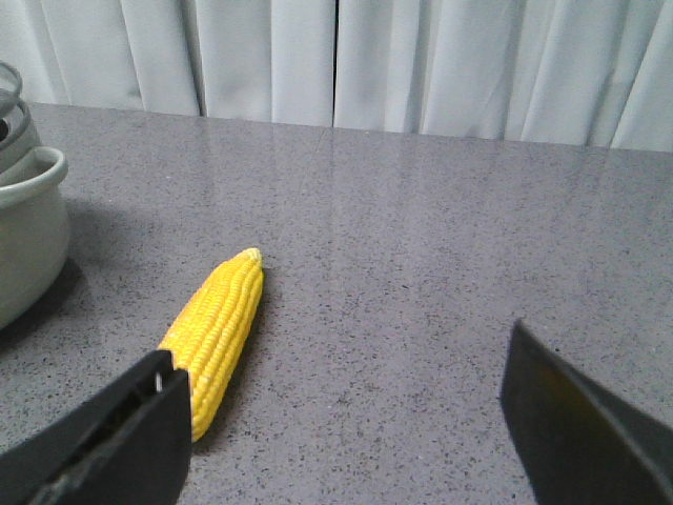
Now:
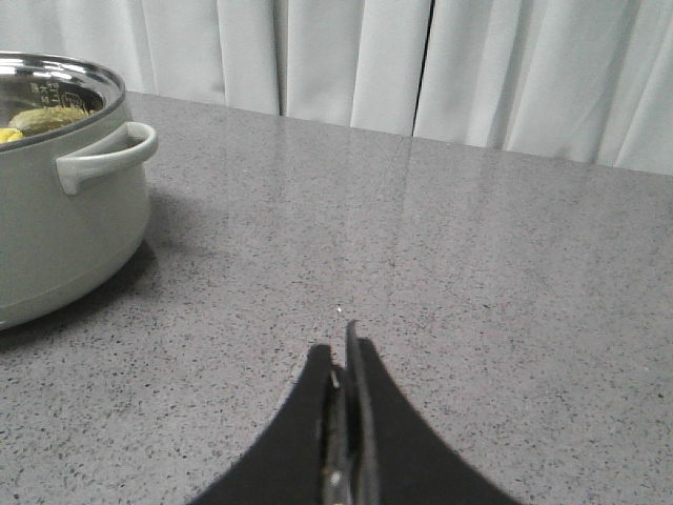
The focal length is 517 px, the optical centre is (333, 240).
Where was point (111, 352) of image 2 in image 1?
[45, 375]
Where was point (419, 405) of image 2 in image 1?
[345, 386]
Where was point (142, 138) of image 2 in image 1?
[52, 162]
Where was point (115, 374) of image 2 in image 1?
[50, 396]
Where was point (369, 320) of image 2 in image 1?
[297, 313]
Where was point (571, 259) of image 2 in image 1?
[481, 233]
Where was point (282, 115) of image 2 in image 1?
[202, 115]
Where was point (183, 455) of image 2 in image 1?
hidden
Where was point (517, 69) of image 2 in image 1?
[424, 56]
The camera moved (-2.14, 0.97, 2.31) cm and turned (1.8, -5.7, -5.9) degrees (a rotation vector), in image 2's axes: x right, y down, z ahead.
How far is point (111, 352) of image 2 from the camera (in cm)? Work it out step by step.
Match in image 1: (45, 375)
Lens distortion: small
With the camera's turn undone = (45, 375) rotated by (-1.8, 5.7, 5.9) degrees = (95, 359)
Shift in x = 95 - 111 = -16 px
Pixels from centre = 95 - 333 = -238 px
Depth = (focal length * move right - pixels from centre * move ahead) / shift = (517 * (-2.14) - (-238) * 2.31) / (-16) = (-1106.38 - (-549.78)) / (-16) = -556.6 / (-16) = 34.8 cm
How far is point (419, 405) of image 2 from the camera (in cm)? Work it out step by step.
Match in image 1: (345, 386)
Lens distortion: small
With the camera's turn undone = (345, 386) rotated by (-1.8, 5.7, 5.9) degrees = (381, 408)
Shift in x = 381 - 419 = -38 px
Pixels from centre = 381 - 333 = 48 px
Depth = (focal length * move right - pixels from centre * move ahead) / shift = (517 * (-2.14) - 48 * 2.31) / (-38) = (-1106.38 - 110.88) / (-38) = -1217.26 / (-38) = 32.0 cm
